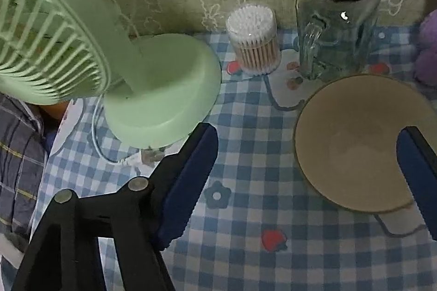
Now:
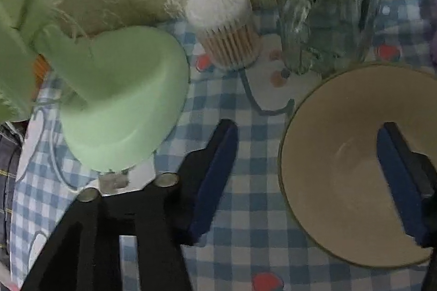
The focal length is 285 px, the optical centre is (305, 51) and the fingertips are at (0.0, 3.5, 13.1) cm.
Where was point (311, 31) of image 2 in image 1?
[320, 48]
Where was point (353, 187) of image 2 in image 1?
[346, 162]
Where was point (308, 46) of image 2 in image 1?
[317, 60]
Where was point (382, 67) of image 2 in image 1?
[371, 76]
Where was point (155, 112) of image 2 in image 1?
[192, 103]
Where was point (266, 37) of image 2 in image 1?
[285, 51]
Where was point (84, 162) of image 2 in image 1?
[124, 140]
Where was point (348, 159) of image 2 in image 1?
[343, 143]
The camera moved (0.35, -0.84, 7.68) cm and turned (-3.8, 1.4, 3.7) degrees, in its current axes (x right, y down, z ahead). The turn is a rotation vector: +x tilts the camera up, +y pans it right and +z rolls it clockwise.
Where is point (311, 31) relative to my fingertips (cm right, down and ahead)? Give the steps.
Same point in image 1: (320, 48)
Lens distortion: small
Without the rotation = (320, 48) rotated by (3.8, -1.4, -3.7) degrees = (312, 28)
Parallax in y = 28 - 31 = -3 px, too small to triangulate
Estimated depth ~ 19.9 cm
Right of the camera = (x - centre x) * depth / focal length = (311 - 305) * 19.9 / 285 = 0.4 cm
Down from the camera = (y - centre y) * depth / focal length = (31 - 51) * 19.9 / 285 = -1.4 cm
From the fingertips = (right, down, depth) - fingertips = (0.4, -1.4, 19.9) - (0.0, 3.5, 13.1) = (0.4, -4.9, 6.8) cm
Between the fingers? no
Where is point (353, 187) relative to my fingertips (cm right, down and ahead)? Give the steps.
Same point in image 1: (346, 162)
Lens distortion: too large to triangulate
Estimated depth ~ 17.1 cm
Right of the camera ~ 3.1 cm
Down from the camera ~ 9.0 cm
From the fingertips = (right, down, depth) - fingertips = (3.1, 9.0, 17.1) - (0.0, 3.5, 13.1) = (3.1, 5.5, 4.0) cm
Between the fingers? no
